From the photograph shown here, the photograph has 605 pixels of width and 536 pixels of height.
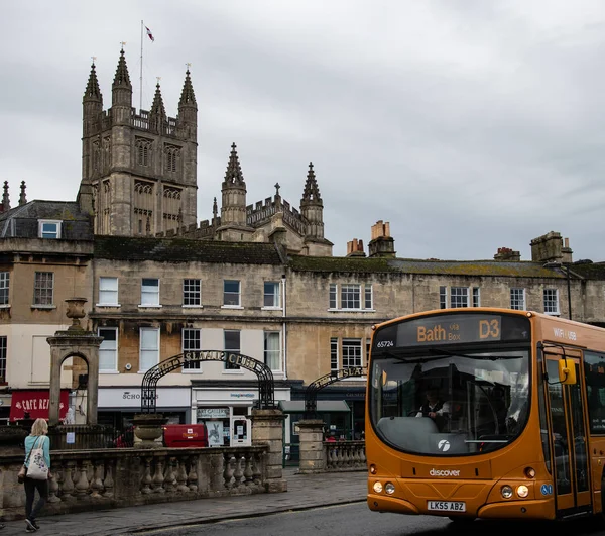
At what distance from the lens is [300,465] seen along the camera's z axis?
2855 centimetres

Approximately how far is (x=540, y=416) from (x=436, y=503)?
68.4 inches

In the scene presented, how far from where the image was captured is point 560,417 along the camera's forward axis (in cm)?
1171

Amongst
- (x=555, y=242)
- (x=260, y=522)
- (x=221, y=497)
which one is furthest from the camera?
(x=555, y=242)

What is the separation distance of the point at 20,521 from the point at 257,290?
96.7 feet

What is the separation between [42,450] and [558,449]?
746 centimetres

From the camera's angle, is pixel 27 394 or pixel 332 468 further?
pixel 27 394

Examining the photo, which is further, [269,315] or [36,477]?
[269,315]

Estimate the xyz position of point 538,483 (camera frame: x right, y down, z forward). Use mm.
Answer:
(2898, 2632, 10930)

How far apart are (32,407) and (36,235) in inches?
342

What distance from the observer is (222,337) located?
4297 centimetres

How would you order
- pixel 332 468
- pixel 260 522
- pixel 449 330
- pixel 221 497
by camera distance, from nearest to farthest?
pixel 449 330 < pixel 260 522 < pixel 221 497 < pixel 332 468

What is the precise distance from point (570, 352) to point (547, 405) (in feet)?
4.59

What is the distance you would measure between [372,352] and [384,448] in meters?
1.38

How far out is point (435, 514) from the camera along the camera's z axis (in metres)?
11.5

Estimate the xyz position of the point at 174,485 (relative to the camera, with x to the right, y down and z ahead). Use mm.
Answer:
(-2543, 4322, 17781)

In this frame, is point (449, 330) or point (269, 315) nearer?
point (449, 330)

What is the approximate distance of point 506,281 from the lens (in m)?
46.8

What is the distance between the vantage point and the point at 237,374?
43.2 m

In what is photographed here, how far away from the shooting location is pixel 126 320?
136 ft

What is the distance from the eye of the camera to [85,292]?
41.4 meters

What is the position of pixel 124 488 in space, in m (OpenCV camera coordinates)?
(-3.35, 4.14, 16.78)

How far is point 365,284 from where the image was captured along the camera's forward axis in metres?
45.2
